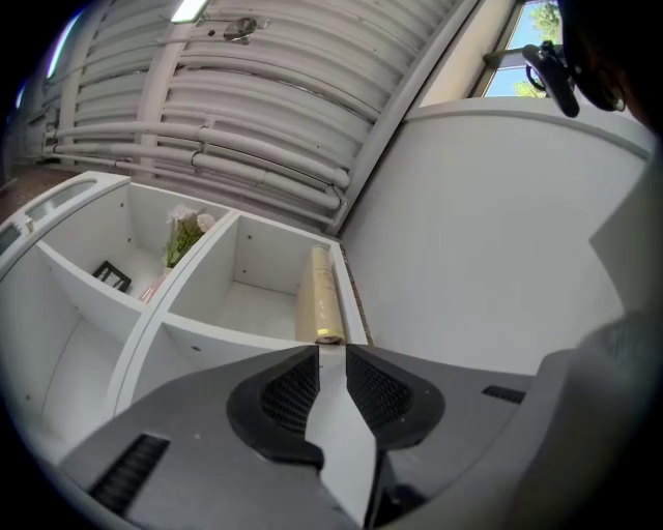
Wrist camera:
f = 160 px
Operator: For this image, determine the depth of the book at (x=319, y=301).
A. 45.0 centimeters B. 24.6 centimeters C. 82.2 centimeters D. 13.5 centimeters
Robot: B
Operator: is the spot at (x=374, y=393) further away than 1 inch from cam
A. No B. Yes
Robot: B
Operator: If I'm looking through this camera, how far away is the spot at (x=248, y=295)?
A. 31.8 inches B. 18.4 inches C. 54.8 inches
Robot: B
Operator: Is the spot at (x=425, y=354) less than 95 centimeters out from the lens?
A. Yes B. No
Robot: A
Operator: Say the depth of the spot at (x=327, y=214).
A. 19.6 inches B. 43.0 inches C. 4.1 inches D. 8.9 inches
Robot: B
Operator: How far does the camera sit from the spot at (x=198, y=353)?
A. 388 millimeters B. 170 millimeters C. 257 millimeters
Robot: B
